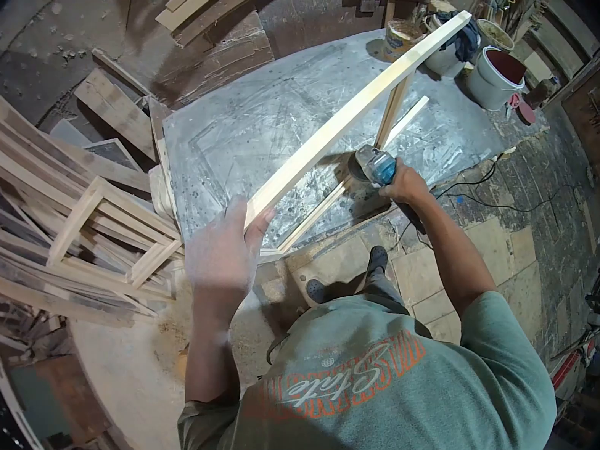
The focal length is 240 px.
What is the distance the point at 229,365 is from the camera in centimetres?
26.6

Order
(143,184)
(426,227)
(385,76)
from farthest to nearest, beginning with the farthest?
(143,184)
(426,227)
(385,76)

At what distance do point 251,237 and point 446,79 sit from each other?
2.838 ft

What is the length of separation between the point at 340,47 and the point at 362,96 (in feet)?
2.149

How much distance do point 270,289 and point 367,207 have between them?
2.760 feet

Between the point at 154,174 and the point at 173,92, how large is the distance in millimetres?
430

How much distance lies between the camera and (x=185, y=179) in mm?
700

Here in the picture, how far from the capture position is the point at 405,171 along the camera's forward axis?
0.455 m

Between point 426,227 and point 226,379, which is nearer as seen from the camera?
point 226,379

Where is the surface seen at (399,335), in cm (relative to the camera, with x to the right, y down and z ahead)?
(11.8, 12.9, 24.1)

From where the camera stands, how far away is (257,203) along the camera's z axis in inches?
10.07

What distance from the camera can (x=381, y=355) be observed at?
8.38 inches

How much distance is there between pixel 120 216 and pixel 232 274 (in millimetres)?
632

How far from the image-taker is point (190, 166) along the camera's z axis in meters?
0.699

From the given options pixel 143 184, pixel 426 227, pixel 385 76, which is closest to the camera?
pixel 385 76

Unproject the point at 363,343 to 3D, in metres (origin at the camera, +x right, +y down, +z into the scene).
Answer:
(0.078, 0.142, 0.255)

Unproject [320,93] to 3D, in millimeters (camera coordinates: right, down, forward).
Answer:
(67, -421, 675)

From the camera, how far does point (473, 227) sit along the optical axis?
120.5 centimetres

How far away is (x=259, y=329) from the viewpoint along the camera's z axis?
3.335 feet

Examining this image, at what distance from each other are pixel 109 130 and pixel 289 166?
94.6cm

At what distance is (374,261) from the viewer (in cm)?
125.4
